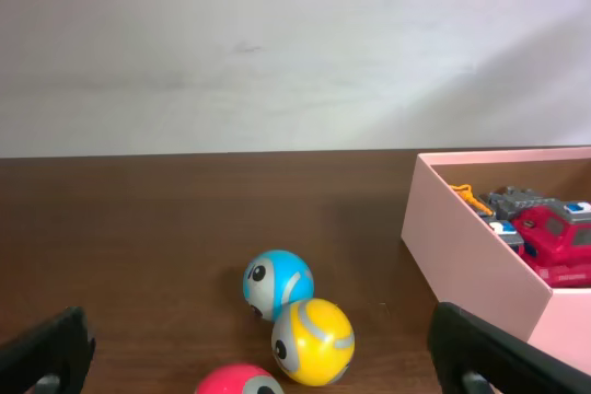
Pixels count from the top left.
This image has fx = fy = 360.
Input: Does moving the red toy truck to the image centre require decreasing its x-coordinate?
Output: yes
Input: A pointer held at the yellow ball near 312,332 should indicate the red toy truck. Which way in the image does it aim horizontally, right or left?
Output: right
